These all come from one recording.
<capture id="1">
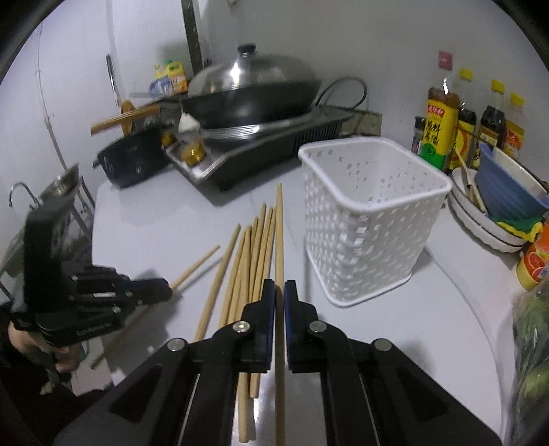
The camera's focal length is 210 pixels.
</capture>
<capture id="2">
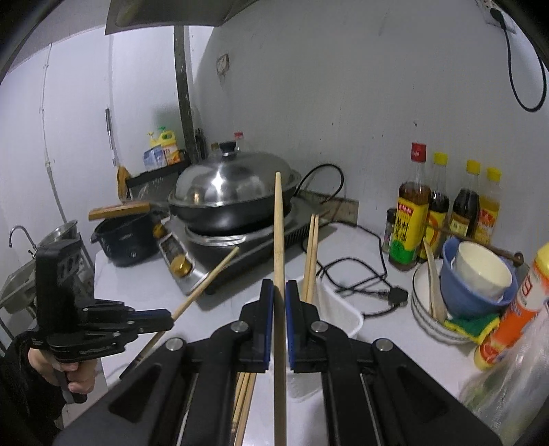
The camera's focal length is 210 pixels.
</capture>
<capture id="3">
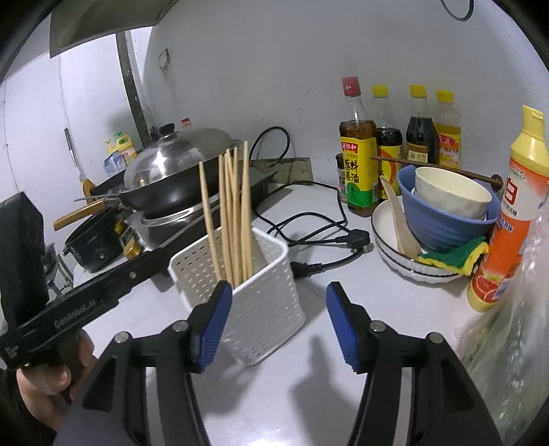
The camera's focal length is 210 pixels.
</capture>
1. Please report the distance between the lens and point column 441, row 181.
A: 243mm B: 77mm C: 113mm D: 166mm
A
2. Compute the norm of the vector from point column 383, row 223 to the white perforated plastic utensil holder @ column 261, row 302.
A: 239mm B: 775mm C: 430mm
A
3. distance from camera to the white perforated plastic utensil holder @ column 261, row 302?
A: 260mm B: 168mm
B
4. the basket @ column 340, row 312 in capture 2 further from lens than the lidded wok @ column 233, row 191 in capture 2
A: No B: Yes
A
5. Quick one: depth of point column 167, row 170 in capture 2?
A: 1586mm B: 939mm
B
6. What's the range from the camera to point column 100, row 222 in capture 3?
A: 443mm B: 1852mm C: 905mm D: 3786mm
A
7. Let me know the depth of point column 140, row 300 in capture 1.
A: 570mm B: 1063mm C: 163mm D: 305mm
C
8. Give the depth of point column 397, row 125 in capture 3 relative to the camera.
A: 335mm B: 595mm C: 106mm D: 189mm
A
